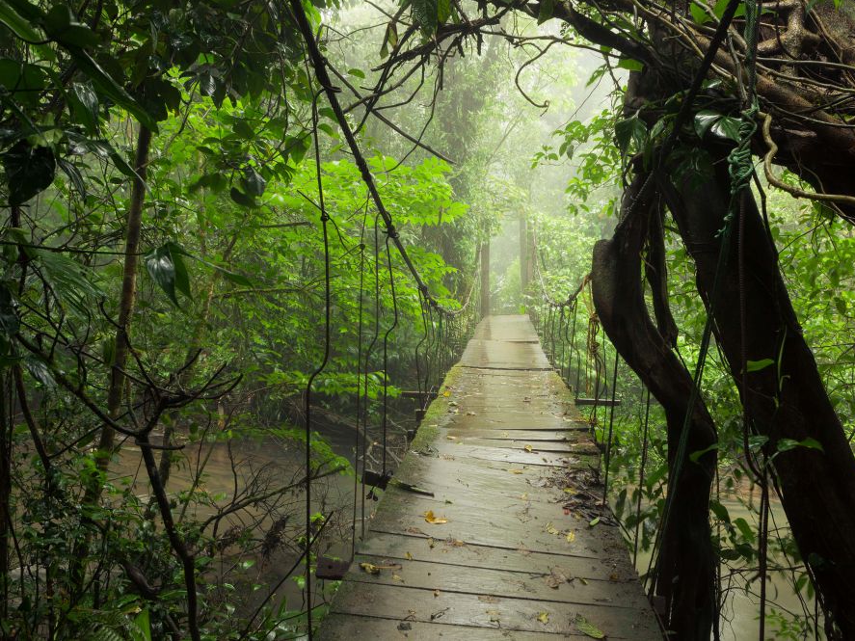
Checking: how far is the broad green leaf at pixel (110, 87) from my camera right now? A rough figure will do.
Answer:
Its depth is about 164 cm.
I want to know how far the wooden plank at pixel (495, 580) is from the camera. A rough figure will do.
Answer:
Approximately 278 cm.
Depth comparison between the spot at pixel (816, 547) and the spot at pixel (685, 536): which is farther?
Answer:
The more distant is the spot at pixel (685, 536).
What's the camera's distance to the spot at pixel (191, 26)? A rough figure will do.
Answer:
265 cm or so.
Say the depth of the spot at pixel (174, 40). A rough figure will do.
Answer:
Approximately 261 cm.
